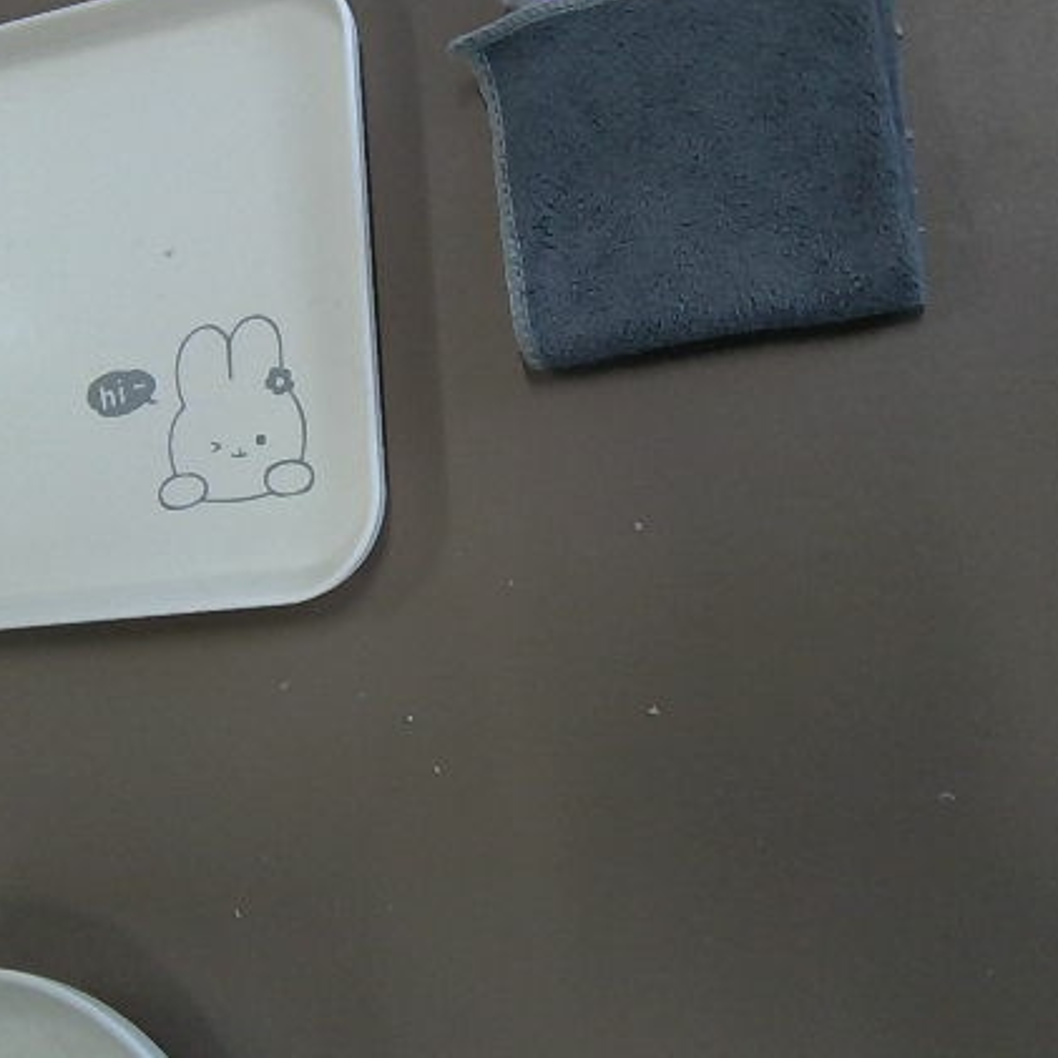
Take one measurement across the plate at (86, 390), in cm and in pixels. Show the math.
Actual size: about 22.7 cm
Edge pixels: (53, 14), (90, 618)
Size in the image = sqrt((90 - 53)^2 + (618 - 14)^2) = 605 px
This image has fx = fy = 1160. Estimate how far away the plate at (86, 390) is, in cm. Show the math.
Distance from the camera = focal length * actual size / size in the image = 1160 * 22.7 / 605 = 43.5 cm
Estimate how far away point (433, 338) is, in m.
0.382
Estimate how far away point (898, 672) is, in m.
0.330
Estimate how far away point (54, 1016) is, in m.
0.378
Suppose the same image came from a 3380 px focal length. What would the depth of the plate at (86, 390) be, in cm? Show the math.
Distance from the camera = focal length * actual size / size in the image = 3380 * 22.7 / 605 = 126.8 cm
